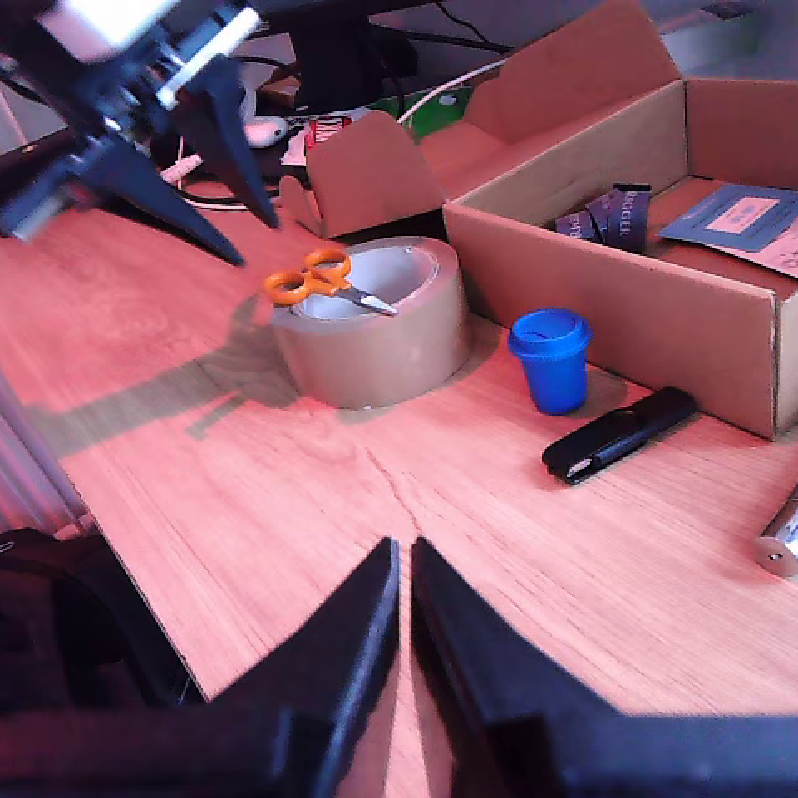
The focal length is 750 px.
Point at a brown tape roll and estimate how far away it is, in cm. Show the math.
Location: (373, 343)
Opposite edges: (283, 356), (463, 296)
Span in pixels = √((463 - 283)² + (356 - 296)²) = 190 px
Real span ≈ 10.2 cm
Depth = focal length · real span / span in pixels = 750 · 10.2 / 190 = 40.3 cm
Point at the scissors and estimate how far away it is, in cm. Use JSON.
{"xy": [315, 280], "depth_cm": 41.9}
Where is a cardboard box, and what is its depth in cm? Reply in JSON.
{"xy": [632, 298], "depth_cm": 32.8}
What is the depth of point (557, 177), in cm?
45.9
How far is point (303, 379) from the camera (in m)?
0.416
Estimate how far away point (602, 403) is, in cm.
35.6
